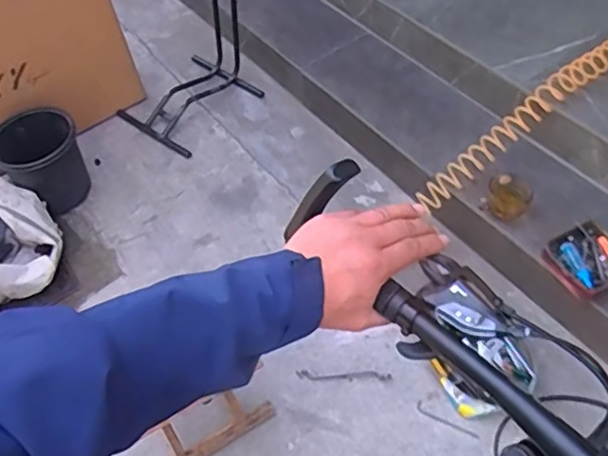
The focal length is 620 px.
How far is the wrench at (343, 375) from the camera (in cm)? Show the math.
Edges: (297, 375), (392, 377)
Physical span across the view ≈ 22.8 cm
Span in pixels = √((392 - 297)² + (377 - 375)²) = 95 px
Distance = focal length · physical span / span in pixels = 620 · 22.8 / 95 = 148.8 cm
